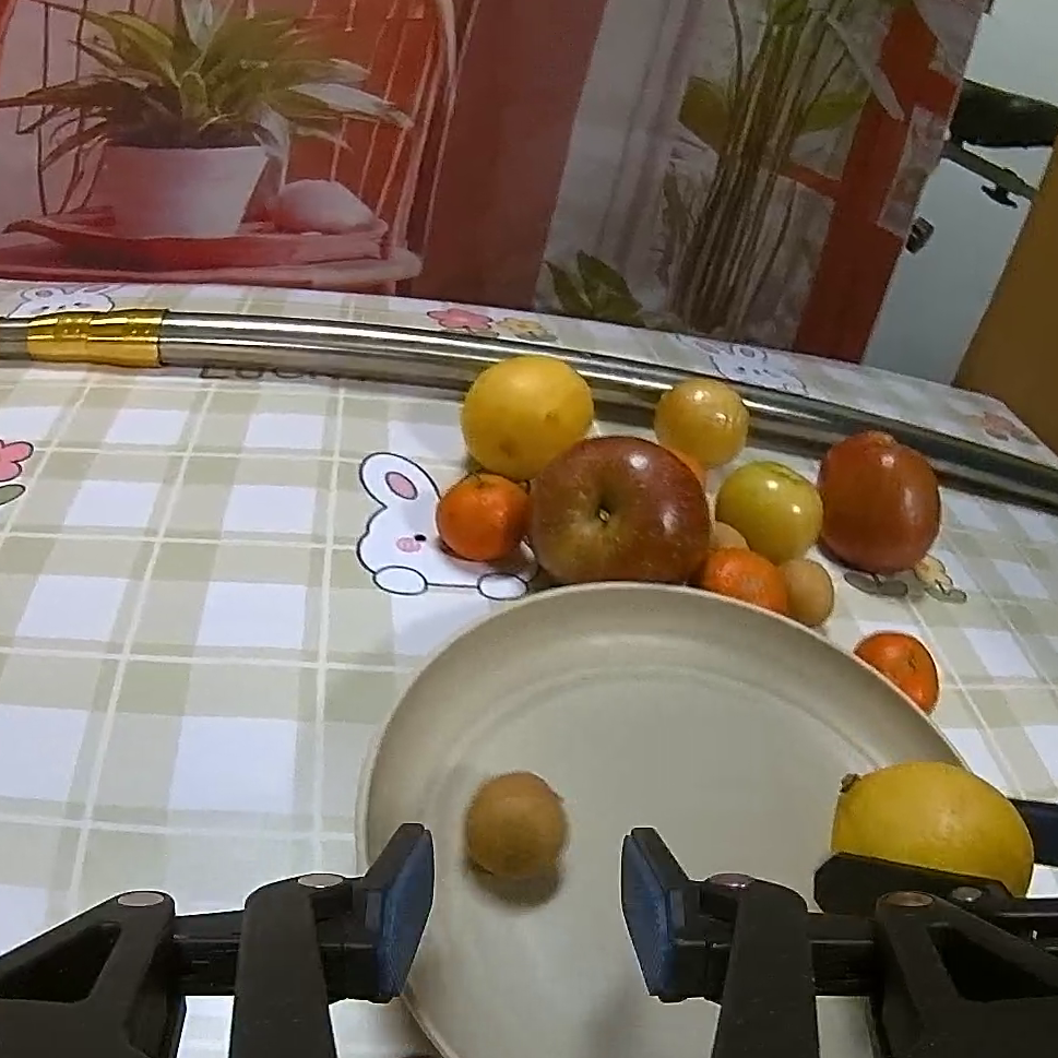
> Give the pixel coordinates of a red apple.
(x=620, y=514)
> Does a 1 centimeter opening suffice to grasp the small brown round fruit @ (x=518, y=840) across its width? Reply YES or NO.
NO
